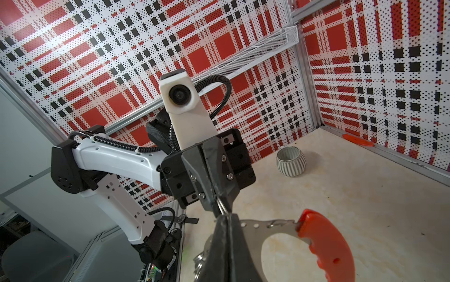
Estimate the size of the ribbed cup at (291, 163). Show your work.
Actual span ≈ 10.6 cm
Edges: (286, 147), (295, 175)
Span in the image = √((295 − 286)² + (175 − 147)²) = 29 px
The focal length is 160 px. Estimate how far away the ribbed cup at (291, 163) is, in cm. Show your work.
Distance from the camera = focal length × actual span ÷ span in the image = 160 × 10.6 ÷ 29 = 58.5 cm
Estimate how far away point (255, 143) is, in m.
0.800
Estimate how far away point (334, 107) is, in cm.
67.1
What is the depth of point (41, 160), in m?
0.673
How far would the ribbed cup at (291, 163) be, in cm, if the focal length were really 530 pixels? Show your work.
Distance from the camera = focal length × actual span ÷ span in the image = 530 × 10.6 ÷ 29 = 193.7 cm
